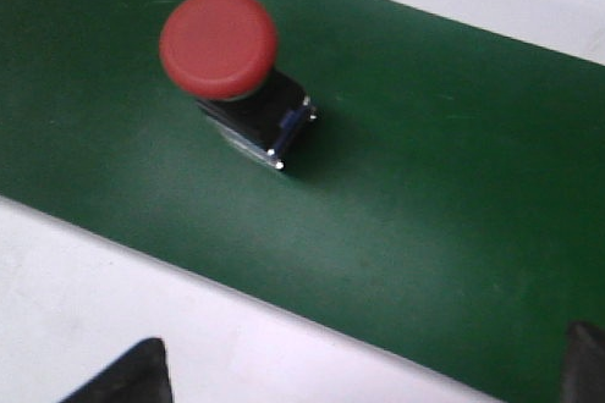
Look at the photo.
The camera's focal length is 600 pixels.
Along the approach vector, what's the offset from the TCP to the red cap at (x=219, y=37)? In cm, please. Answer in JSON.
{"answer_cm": 9.9}
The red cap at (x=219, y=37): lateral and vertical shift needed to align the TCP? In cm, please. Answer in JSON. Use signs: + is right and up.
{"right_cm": -4.8, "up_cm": 5.6}
